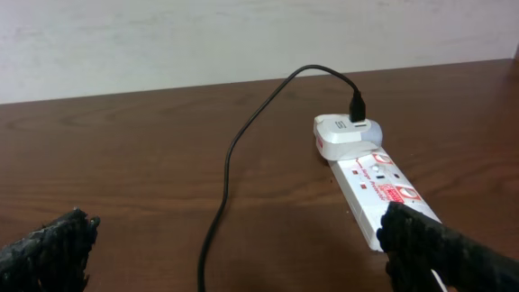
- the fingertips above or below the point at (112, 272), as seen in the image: Above
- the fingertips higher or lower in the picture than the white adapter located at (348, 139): Lower
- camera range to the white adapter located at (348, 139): 0.32m
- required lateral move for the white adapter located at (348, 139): Right
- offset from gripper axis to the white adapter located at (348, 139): Right by 0.13m and down by 0.07m
